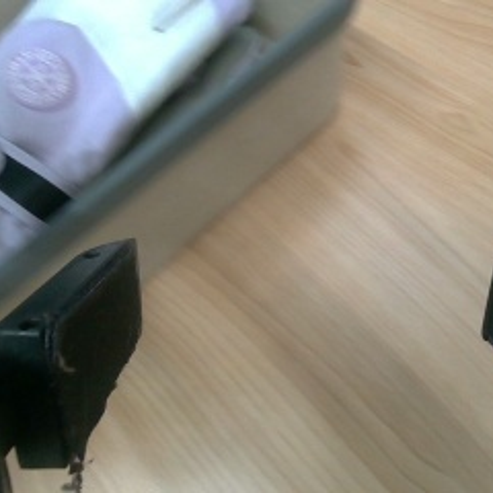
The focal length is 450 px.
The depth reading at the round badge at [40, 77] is 0.212 m.
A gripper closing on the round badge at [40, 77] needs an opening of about 0.032 m.
